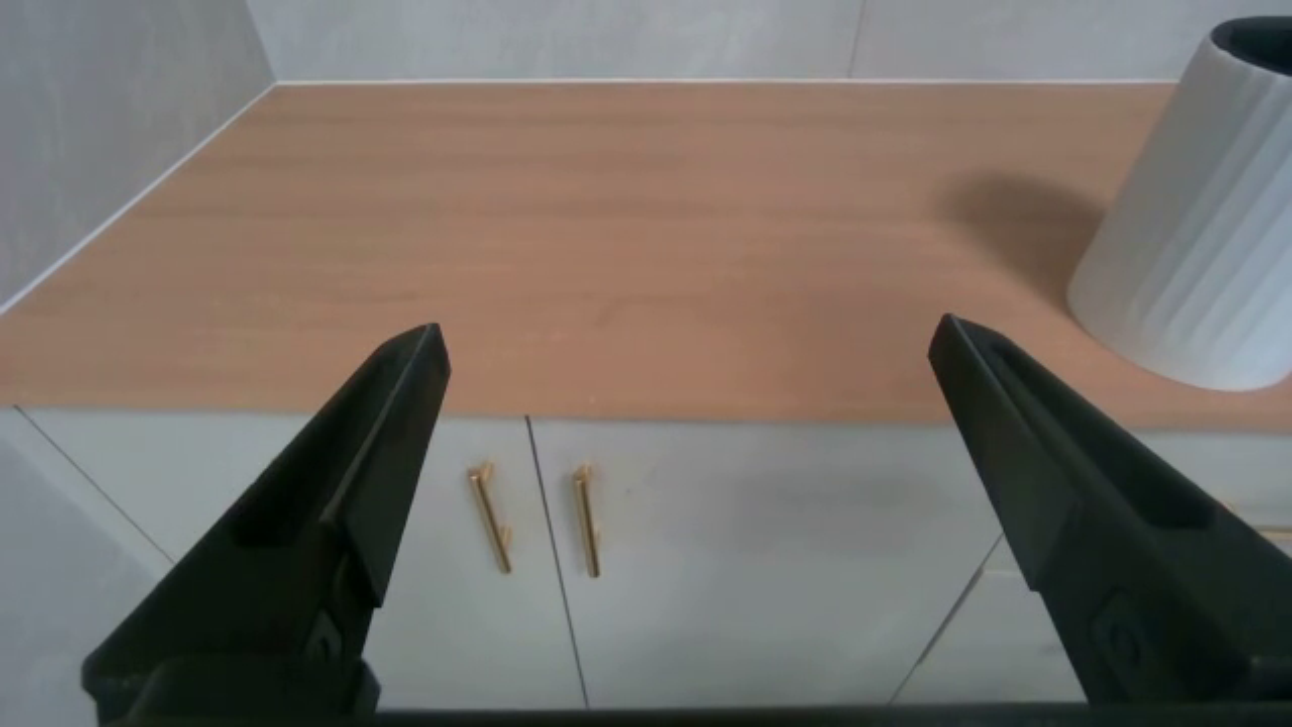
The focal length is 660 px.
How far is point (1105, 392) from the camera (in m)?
0.449
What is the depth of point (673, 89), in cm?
86.6
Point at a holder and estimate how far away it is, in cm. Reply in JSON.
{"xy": [1192, 223], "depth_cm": 40.3}
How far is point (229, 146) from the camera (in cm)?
75.5
